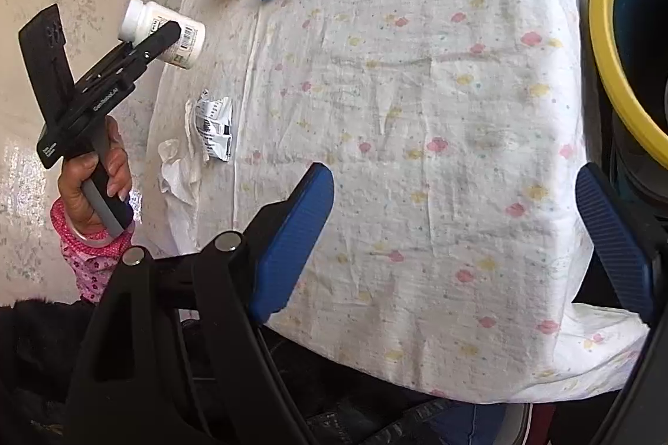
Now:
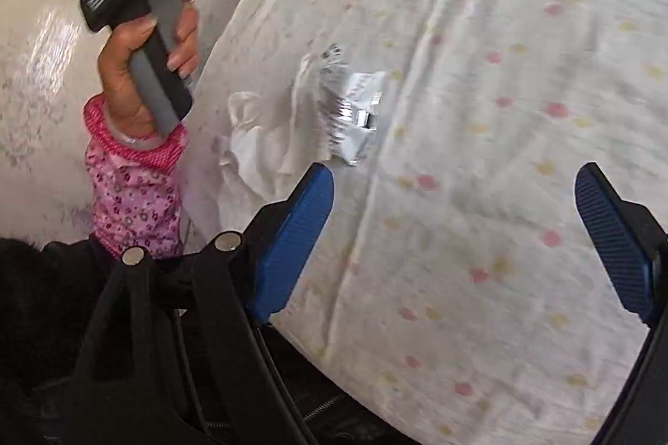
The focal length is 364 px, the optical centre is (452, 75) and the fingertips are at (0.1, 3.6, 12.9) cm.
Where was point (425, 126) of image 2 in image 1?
[253, 122]
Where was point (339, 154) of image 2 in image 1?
[214, 155]
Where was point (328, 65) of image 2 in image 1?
[198, 103]
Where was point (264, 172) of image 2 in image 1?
[184, 186]
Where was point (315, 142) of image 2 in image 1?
[201, 153]
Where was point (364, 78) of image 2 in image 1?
[216, 104]
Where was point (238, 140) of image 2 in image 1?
[167, 170]
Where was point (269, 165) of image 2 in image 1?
[185, 179]
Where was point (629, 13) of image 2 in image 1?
[343, 7]
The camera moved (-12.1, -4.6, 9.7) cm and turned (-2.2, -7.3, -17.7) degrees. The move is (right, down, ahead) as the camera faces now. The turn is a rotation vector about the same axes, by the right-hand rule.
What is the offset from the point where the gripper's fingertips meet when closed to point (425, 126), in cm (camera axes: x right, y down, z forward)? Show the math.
Same point in image 1: (253, 122)
Lens distortion: too large to triangulate
Depth: about 19.7 cm
Right of the camera = (x - centre x) * depth / focal length = (425 - 452) * 19.7 / 364 = -1.5 cm
Down from the camera = (y - centre y) * depth / focal length = (126 - 75) * 19.7 / 364 = 2.8 cm
Offset = (right, down, depth) - fingertips = (-1.5, 2.8, 19.7) - (0.1, 3.6, 12.9) = (-1.6, -0.8, 6.8) cm
Between the fingers? no
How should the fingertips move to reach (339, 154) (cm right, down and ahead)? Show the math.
Same point in image 1: (214, 155)
Lens distortion: noticeable, but triangulation still works here
Without the rotation = (214, 155) rotated by (2.2, 7.3, 17.7) degrees = (266, 72)
Disparity in y = 72 - 154 = -82 px
Pixels from centre = 72 - 75 = -3 px
Depth = (focal length * move down - pixels from centre * move ahead) / disparity = (364 * (-4.6) - (-3) * 9.7) / (-82) = (-1674.4 - (-29.1)) / (-82) = -1645.3 / (-82) = 20.1 cm
Right of the camera: about -6.5 cm
Down from the camera: about 4.6 cm
Offset = (right, down, depth) - fingertips = (-6.5, 4.6, 20.1) - (0.1, 3.6, 12.9) = (-6.6, 1.0, 7.2) cm
Between the fingers? no
